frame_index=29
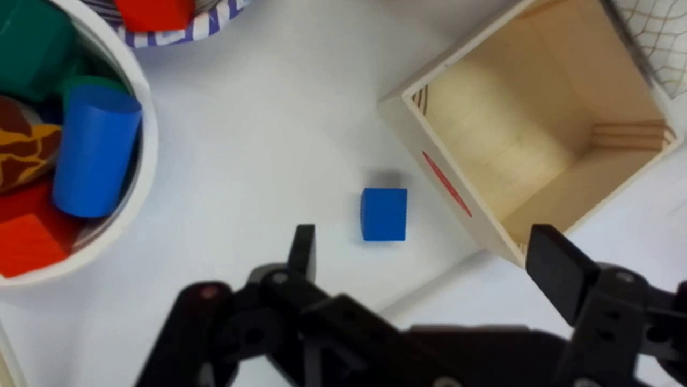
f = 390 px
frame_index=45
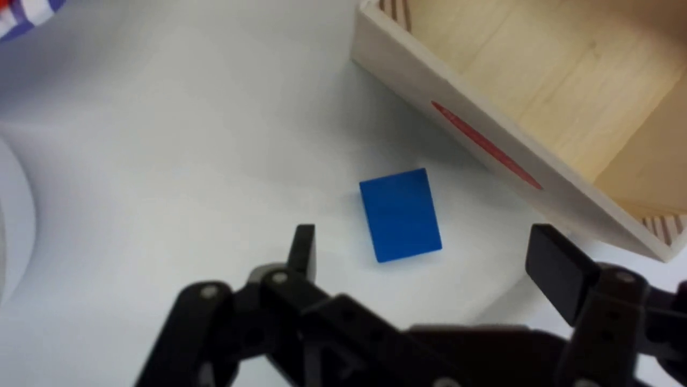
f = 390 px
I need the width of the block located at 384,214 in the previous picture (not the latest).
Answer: That'd be about 32 mm.
